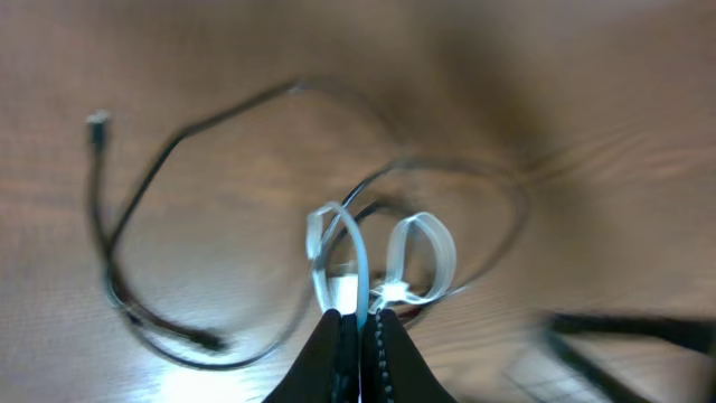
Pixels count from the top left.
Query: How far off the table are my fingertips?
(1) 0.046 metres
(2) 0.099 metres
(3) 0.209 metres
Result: 3
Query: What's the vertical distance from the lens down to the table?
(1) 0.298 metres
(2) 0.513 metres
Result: 1
